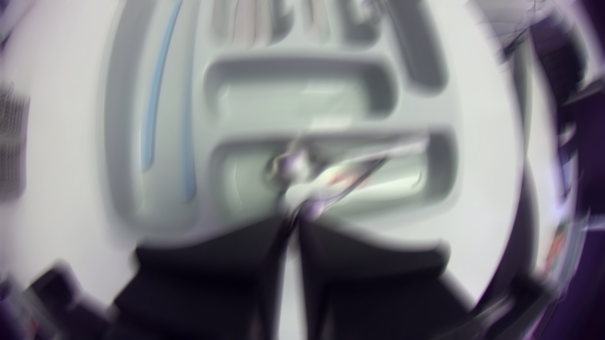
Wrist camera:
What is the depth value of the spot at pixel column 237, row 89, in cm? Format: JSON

{"result_cm": 14.8}

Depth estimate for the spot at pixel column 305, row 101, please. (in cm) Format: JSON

{"result_cm": 15.5}

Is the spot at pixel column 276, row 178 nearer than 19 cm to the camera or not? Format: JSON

{"result": true}

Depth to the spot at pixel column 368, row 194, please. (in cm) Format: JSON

{"result_cm": 15.9}

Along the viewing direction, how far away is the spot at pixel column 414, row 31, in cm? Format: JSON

{"result_cm": 16.1}

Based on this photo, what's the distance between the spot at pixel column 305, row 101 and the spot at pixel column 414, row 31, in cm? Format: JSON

{"result_cm": 13.9}

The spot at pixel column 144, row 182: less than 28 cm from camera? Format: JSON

{"result": true}

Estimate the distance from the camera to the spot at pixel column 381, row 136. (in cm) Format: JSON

{"result_cm": 14.3}

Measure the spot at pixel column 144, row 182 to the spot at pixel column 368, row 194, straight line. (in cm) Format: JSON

{"result_cm": 18.0}

